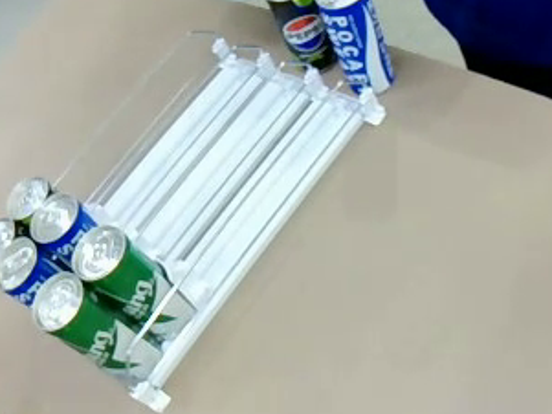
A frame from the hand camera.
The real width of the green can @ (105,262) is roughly 48mm.
